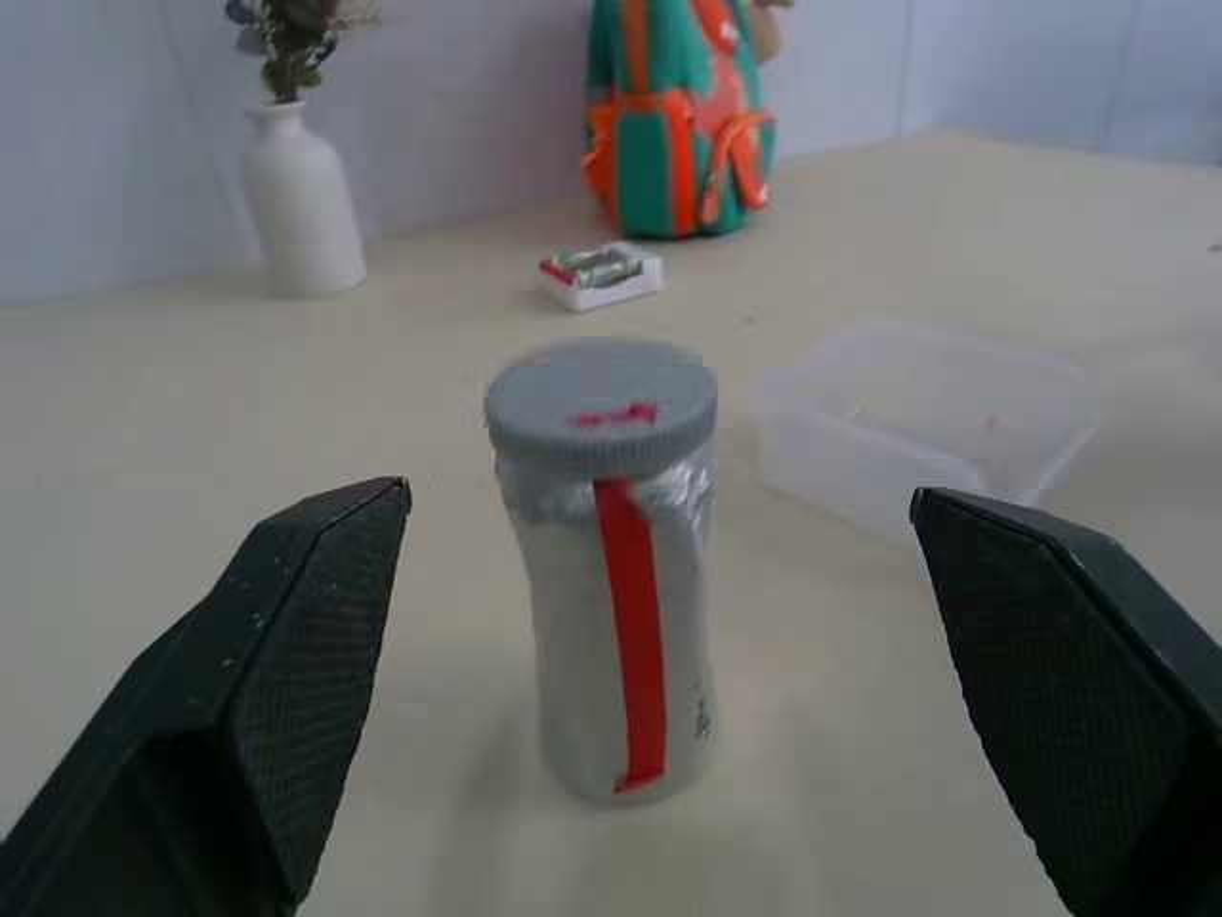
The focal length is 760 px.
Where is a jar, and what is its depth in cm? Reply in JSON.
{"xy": [606, 595], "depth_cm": 16.6}
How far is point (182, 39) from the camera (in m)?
0.618
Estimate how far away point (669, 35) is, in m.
0.550
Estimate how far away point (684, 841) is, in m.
0.191
